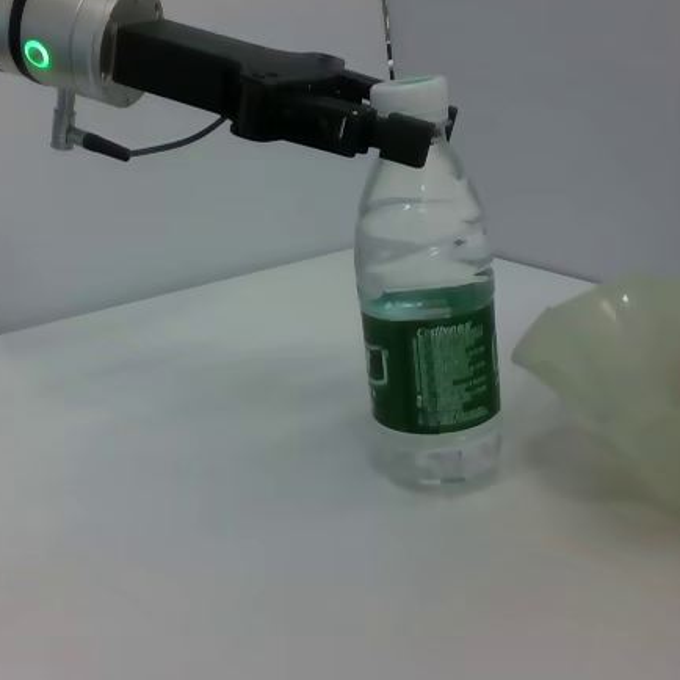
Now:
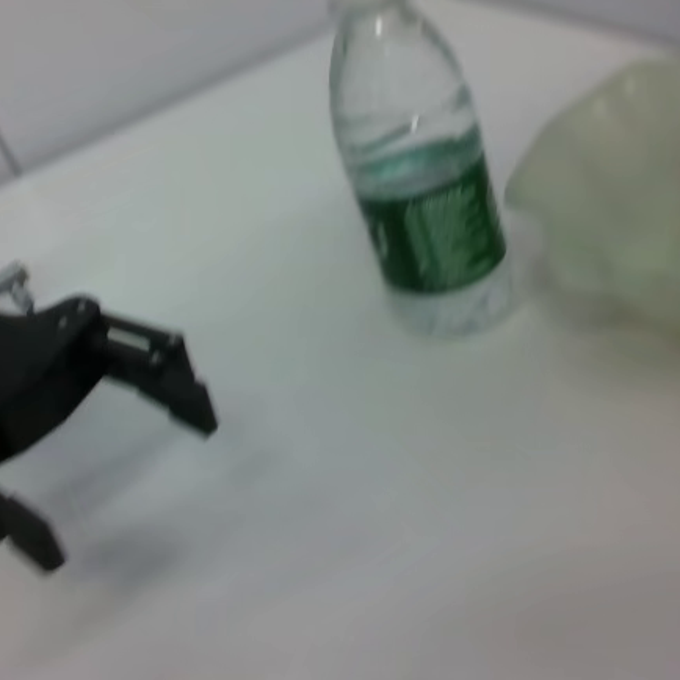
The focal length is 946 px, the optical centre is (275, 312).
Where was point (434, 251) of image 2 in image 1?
[436, 386]
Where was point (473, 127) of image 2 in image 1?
[489, 275]
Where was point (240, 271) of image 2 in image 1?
[217, 420]
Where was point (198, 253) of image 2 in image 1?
[174, 402]
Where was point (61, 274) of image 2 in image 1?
[26, 407]
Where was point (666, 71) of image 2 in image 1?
[659, 284]
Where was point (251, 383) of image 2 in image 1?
[219, 510]
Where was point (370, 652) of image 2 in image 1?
out of view
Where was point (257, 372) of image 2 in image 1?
[227, 502]
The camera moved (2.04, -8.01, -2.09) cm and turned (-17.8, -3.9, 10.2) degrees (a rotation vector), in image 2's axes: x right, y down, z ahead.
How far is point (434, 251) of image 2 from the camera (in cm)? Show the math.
In image 1: (436, 386)
Lens distortion: small
With the camera's turn undone = (436, 386) rotated by (17.8, 3.9, -10.2) degrees = (493, 51)
Disparity in y = 51 - 251 = -200 px
Pixels from centre = 51 - 312 = -261 px
Depth = (focal length · move down - pixels from centre · move ahead) / disparity = (946 · (-8.01) - (-261) · (-2.09)) / (-200) = (-7577.46 - 545.49) / (-200) = -8122.95 / (-200) = 40.6 cm
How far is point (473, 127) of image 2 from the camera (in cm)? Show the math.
In image 1: (489, 275)
Lens distortion: small
With the camera's turn undone = (489, 275) rotated by (17.8, 3.9, -10.2) degrees = (537, -84)
Disparity in y = -84 - 127 = -211 px
Pixels from centre = -84 - 312 = -396 px
Depth = (focal length · move down - pixels from centre · move ahead) / disparity = (946 · (-8.01) - (-396) · (-2.09)) / (-211) = (-7577.46 - 827.64) / (-211) = -8405.1 / (-211) = 39.8 cm
